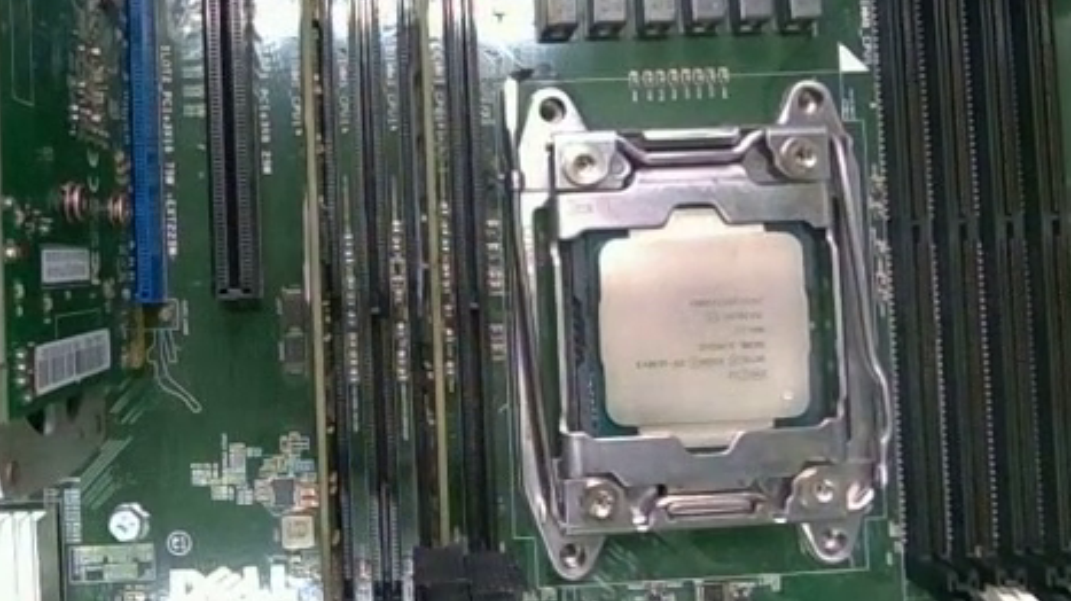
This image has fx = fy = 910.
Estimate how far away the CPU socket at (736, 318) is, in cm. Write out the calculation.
True size ≈ 7.6 cm
Edge pixels: (513, 330), (873, 312)
Size in the image = sqrt((873 - 513)^2 + (330 - 312)^2) = 360 px
Depth = focal length * true size / size in the image = 910 * 7.6 / 360 = 19.2 cm
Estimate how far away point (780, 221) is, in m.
0.189
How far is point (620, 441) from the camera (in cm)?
18.7
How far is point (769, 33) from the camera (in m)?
0.196
